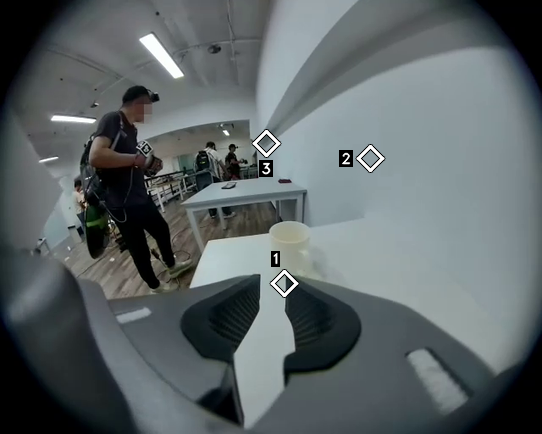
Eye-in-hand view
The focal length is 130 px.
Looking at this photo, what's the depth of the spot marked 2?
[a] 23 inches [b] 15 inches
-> [b]
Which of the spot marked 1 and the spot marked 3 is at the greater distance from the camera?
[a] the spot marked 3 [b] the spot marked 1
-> [a]
